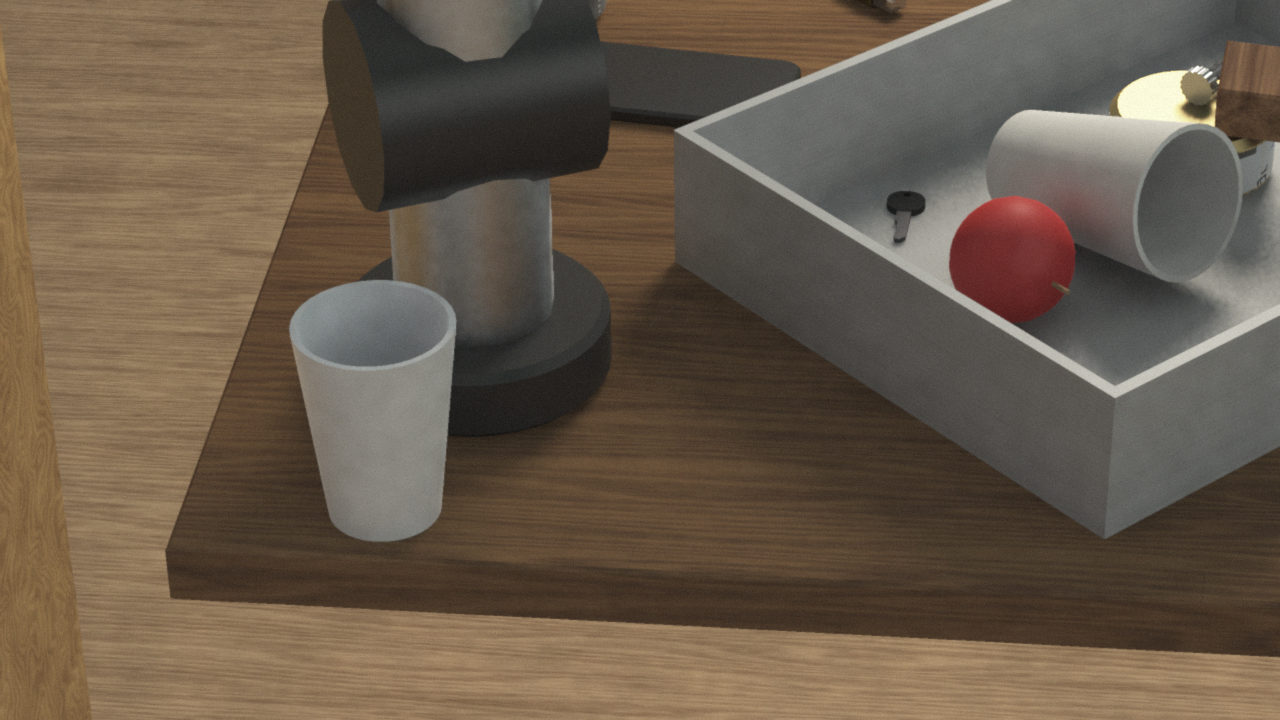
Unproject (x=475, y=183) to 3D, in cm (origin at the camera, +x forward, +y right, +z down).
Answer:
(151.5, -7.3, -7.9)

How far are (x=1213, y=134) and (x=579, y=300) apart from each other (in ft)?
1.035

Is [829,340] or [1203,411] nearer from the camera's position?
[1203,411]

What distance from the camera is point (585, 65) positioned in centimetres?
149.8

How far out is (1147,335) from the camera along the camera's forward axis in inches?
63.91

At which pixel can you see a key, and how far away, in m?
(904, 211), 1.716 m

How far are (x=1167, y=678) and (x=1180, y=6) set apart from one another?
0.799m

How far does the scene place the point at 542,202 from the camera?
154.8cm

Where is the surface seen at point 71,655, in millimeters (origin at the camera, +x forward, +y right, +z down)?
(2303, -385, 200)

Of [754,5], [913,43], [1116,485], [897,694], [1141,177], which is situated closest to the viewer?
[1116,485]

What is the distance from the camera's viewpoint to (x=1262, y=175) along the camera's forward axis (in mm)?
1728

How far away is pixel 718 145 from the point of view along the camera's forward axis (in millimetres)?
1664

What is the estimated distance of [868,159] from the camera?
5.708 ft

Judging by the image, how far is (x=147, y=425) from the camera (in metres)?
2.810

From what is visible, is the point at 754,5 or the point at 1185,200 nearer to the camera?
the point at 1185,200

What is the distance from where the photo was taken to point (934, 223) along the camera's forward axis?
171.2 cm

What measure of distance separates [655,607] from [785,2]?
21.13 inches

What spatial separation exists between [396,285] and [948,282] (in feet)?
1.019
